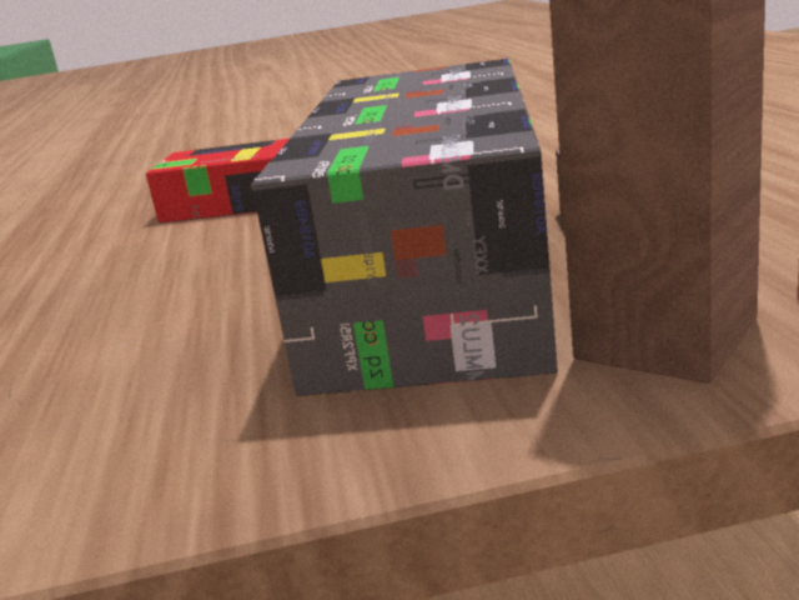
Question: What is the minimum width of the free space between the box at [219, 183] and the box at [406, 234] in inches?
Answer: Roughly 2.3 in

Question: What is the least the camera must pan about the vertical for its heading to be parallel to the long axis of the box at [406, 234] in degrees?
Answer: Roughly 7°

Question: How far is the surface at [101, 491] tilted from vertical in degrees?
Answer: Roughly 90°

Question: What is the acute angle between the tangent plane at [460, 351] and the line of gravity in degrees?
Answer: Roughly 0°

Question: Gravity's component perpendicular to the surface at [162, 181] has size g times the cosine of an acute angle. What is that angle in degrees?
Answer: Roughly 90°

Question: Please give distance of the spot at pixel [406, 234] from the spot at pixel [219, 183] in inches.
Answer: Roughly 10.2 in

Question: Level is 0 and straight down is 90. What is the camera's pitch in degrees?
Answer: Roughly 23°

